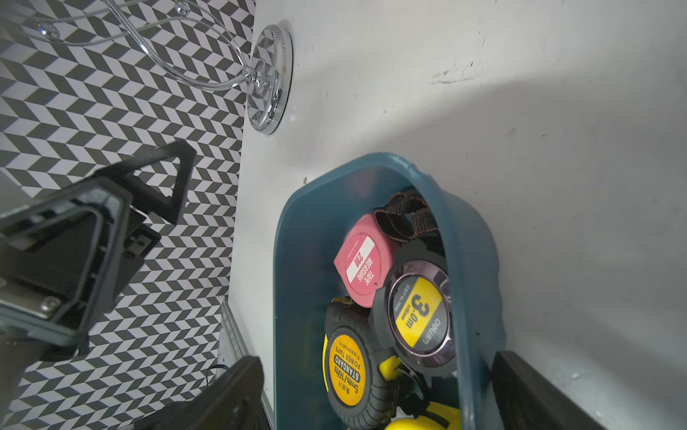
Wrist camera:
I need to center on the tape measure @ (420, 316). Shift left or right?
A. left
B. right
B
